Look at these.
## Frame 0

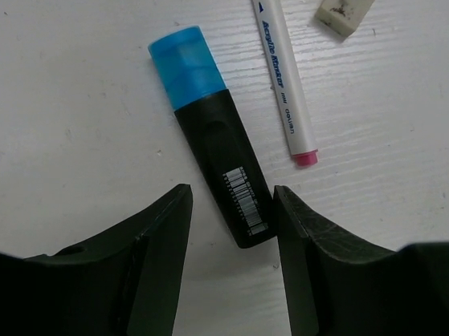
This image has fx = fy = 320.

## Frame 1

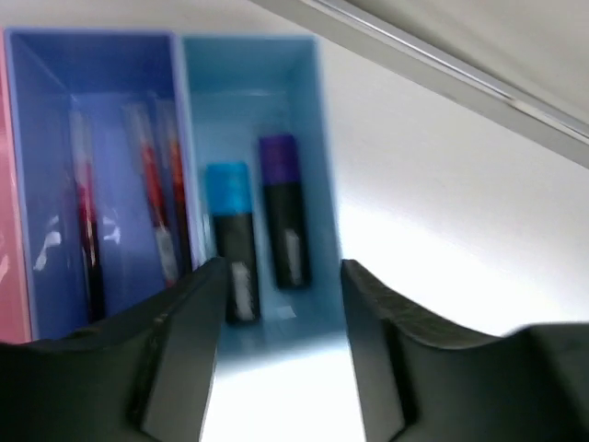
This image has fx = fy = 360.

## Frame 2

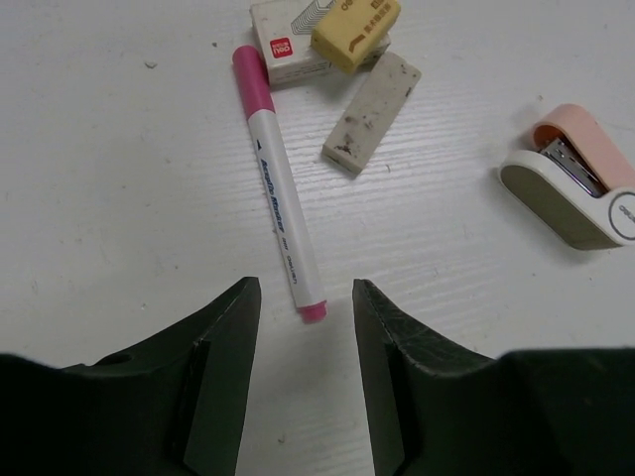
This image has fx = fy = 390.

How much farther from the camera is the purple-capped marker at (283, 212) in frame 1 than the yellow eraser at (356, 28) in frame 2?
8.6 centimeters.

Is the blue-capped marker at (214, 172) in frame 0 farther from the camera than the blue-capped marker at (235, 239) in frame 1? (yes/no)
No.

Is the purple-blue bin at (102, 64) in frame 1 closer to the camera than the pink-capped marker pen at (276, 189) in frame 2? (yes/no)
No.

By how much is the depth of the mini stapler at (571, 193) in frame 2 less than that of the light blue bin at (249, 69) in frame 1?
5.6 centimeters.

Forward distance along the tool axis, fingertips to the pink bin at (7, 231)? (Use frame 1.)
5.2 centimeters.

